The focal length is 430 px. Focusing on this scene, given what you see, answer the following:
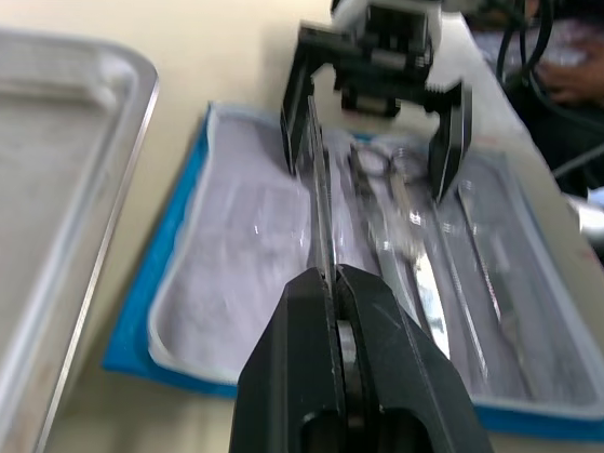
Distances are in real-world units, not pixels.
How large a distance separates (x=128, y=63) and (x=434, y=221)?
18.6cm

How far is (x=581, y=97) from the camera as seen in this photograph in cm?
80.3

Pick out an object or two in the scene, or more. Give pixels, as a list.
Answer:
- slim silver instrument [321,183]

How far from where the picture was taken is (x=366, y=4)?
0.229 m

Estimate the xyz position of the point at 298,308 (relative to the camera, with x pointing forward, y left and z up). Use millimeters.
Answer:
(74, 1, -14)

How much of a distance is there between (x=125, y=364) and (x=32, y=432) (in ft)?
0.095

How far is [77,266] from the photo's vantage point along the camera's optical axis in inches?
5.51

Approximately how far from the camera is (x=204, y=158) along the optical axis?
21.8 cm

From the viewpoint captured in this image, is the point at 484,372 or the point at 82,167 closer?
the point at 484,372

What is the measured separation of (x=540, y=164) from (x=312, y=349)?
0.268 metres

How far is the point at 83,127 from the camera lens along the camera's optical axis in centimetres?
23.1

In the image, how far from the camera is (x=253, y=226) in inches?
7.67

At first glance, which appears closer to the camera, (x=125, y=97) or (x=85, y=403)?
(x=85, y=403)

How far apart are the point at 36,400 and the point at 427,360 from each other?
0.345 ft

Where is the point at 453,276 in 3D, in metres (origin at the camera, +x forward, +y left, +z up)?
(0.195, -0.069, -0.023)

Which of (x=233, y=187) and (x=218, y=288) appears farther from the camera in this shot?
(x=233, y=187)

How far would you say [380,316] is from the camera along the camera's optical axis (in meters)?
0.070

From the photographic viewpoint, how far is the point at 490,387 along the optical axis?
0.161m
